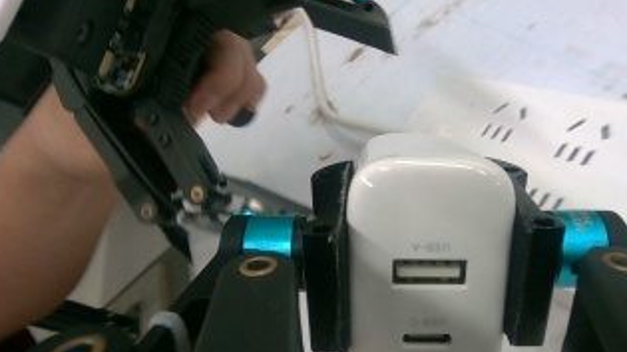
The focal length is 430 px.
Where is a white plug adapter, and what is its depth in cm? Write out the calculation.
Location: (430, 193)
Edges: (351, 266), (505, 282)
Size in pixels = sqrt((505 - 351)**2 + (282 - 266)**2) = 155 px
Actual size ~ 3.2 cm
Depth = focal length * actual size / size in pixels = 430 * 3.2 / 155 = 8.9 cm
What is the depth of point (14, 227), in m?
0.270
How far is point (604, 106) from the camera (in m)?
0.192
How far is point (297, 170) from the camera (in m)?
0.350
